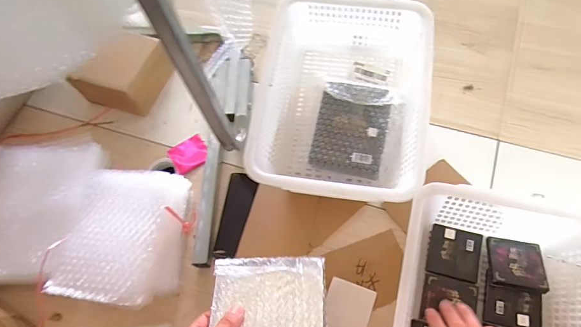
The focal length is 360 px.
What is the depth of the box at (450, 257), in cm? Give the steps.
Endpoints: (427, 247), (480, 260)
True size ≈ 8.8 cm
Apparent size = √((480 − 427)² + (260 − 247)²) = 55 px
Distance from the camera = focal length × true size / apparent size = 360 × 8.8 / 55 = 57.6 cm
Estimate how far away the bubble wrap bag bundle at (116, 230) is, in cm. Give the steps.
Endpoints: (49, 250), (184, 250)
True size ≈ 22.4 cm
Apparent size = 184 − 49 = 135 px
Distance from the camera = focal length × true size / apparent size = 360 × 22.4 / 135 = 59.7 cm
